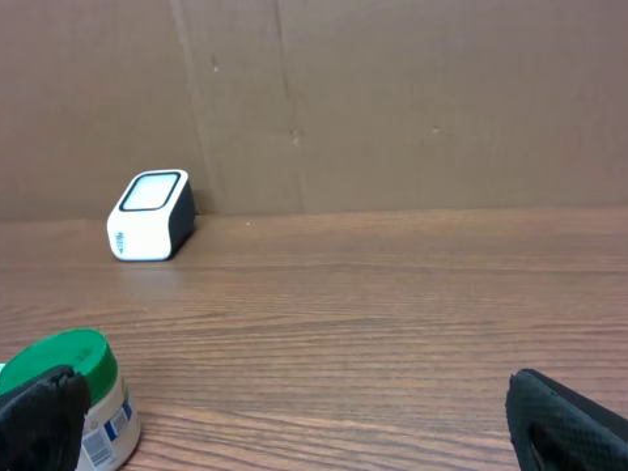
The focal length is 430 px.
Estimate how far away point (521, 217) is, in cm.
55.6
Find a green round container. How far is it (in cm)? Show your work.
Position in the image: (77, 347)
Edges: (13, 357), (117, 371)
Apparent size = √((117 − 13)² + (371 − 357)²) = 105 px
Real size ≈ 6.9 cm
Depth = focal length × real size ÷ apparent size = 430 × 6.9 ÷ 105 = 28.3 cm
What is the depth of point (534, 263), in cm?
45.7
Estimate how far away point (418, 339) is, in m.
0.371
